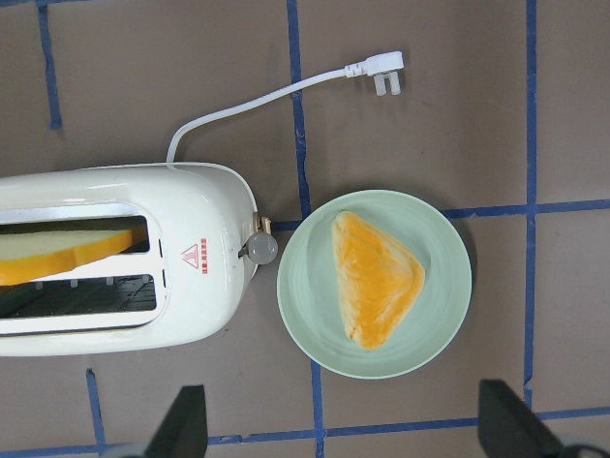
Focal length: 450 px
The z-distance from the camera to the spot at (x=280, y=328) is 49.0 cm.
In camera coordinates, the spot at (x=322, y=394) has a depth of 50.2 cm.
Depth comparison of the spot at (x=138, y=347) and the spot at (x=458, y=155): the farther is the spot at (x=458, y=155).
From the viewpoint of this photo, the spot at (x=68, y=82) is 44.8 cm away.
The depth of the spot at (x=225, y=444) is 51.1 cm.
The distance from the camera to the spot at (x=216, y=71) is 44.7 cm.
